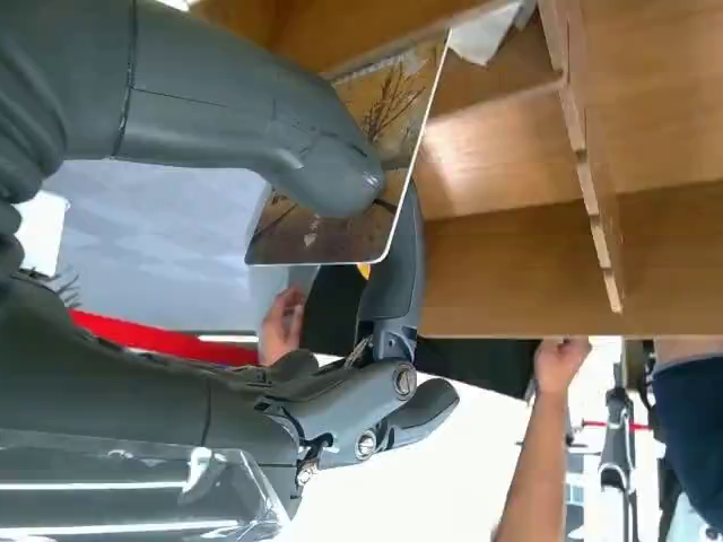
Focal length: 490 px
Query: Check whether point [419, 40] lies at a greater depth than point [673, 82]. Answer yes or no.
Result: No
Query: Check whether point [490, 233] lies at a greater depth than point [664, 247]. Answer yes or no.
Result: Yes
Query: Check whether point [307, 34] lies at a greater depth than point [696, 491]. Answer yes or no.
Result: No
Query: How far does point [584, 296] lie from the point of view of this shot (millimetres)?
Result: About 203 mm
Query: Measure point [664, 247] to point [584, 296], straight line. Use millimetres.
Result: About 35 mm
